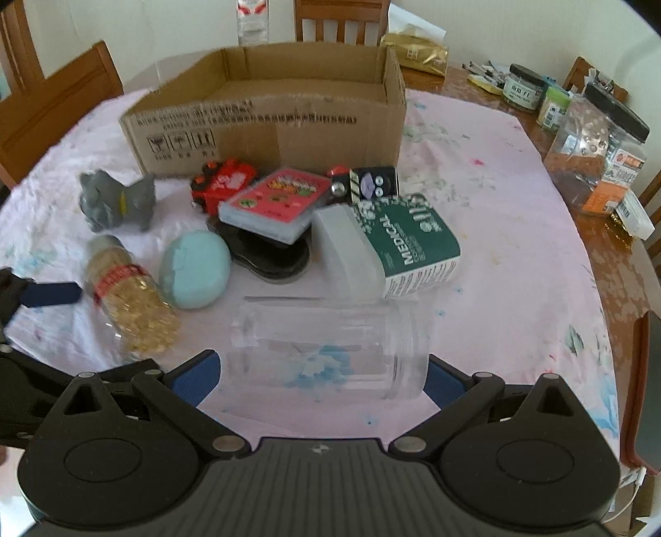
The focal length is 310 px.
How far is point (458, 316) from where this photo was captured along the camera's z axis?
0.613 feet

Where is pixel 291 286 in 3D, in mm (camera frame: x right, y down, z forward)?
(-19, 1, 199)

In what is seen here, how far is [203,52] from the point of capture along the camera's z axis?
561 millimetres

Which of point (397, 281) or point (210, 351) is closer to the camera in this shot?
point (210, 351)

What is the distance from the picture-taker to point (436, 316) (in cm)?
18.7

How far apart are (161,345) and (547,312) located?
269 millimetres

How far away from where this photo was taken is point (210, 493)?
4.0 cm

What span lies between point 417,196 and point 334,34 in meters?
1.222

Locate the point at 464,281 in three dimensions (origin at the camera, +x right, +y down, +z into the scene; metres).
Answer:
(0.102, -0.001, 0.202)

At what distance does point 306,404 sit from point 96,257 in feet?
0.533

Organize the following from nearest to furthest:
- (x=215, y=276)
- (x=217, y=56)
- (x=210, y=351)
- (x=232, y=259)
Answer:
(x=210, y=351)
(x=215, y=276)
(x=232, y=259)
(x=217, y=56)

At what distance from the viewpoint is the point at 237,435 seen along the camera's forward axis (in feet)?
0.194

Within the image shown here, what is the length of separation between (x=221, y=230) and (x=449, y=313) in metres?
0.167

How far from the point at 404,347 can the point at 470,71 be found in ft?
2.275

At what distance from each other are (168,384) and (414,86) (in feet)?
1.686

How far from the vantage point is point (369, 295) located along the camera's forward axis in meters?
0.162

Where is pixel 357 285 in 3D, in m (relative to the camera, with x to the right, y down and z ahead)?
(0.019, 0.001, 0.161)

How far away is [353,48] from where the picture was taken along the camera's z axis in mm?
330

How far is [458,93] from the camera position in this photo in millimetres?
408

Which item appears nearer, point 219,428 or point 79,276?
point 219,428

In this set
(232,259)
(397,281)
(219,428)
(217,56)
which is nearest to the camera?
(219,428)

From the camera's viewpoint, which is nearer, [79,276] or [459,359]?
[459,359]

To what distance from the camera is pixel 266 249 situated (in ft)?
0.657
